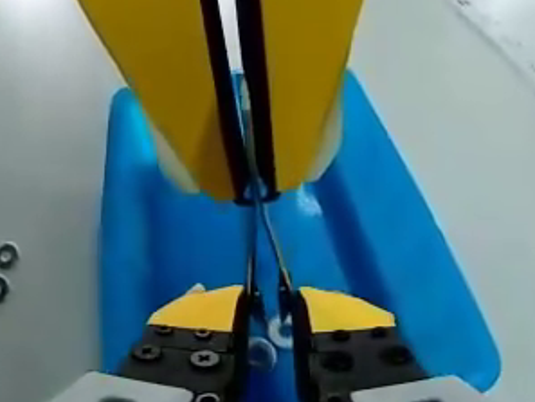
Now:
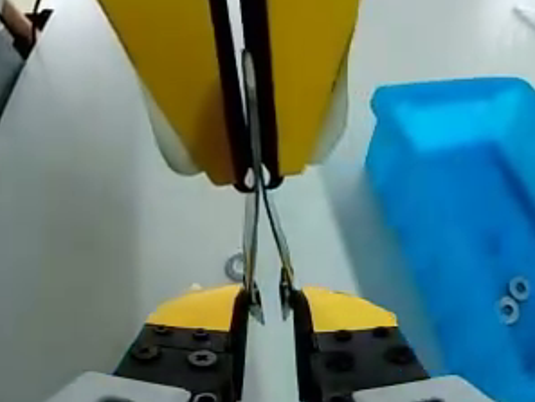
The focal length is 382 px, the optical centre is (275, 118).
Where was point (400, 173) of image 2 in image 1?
[129, 182]
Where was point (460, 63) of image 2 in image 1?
hidden
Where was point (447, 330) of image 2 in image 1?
hidden
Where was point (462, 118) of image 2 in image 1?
hidden
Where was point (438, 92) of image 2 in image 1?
hidden
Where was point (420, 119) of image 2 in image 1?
hidden
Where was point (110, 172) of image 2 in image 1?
out of view
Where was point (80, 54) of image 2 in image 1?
out of view
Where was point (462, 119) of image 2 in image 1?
hidden
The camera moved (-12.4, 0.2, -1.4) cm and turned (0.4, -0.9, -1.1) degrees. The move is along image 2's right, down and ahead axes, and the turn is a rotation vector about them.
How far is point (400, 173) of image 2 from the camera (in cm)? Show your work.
In image 1: (129, 182)
Lens distortion: too large to triangulate
Depth by eye ≈ 17.5 cm
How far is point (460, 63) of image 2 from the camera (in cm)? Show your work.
In image 1: hidden, so can't triangulate
Depth by eye ≈ 31.5 cm
